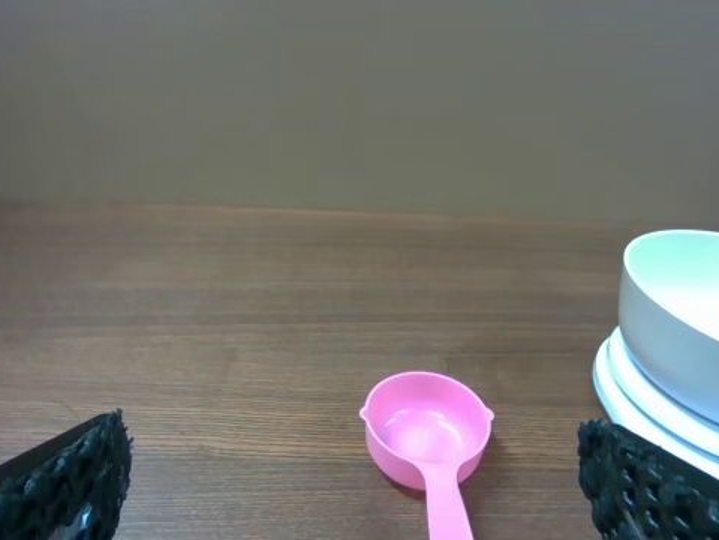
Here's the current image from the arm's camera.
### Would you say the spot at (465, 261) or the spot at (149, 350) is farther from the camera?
The spot at (465, 261).

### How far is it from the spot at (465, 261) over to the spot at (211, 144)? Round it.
13 inches.

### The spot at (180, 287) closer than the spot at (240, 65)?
Yes.

